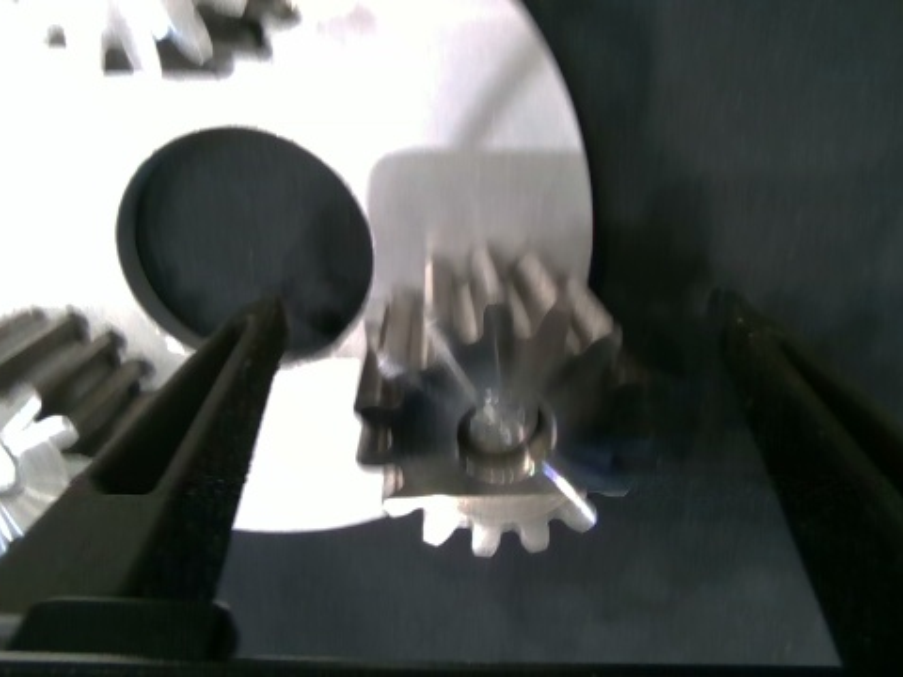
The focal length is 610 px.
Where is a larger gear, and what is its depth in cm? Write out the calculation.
Location: (493, 350)
Edge pixels: (361, 384), (597, 418)
Size in pixels = √((597 - 361)² + (418 - 384)²) = 238 px
Actual size ≈ 4.0 cm
Depth = focal length · actual size / size in pixels = 610 · 4.0 / 238 = 10.3 cm
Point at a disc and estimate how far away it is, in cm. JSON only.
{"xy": [412, 91], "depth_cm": 11.6}
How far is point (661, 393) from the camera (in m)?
0.15
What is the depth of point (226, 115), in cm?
11.6
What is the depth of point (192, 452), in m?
0.08
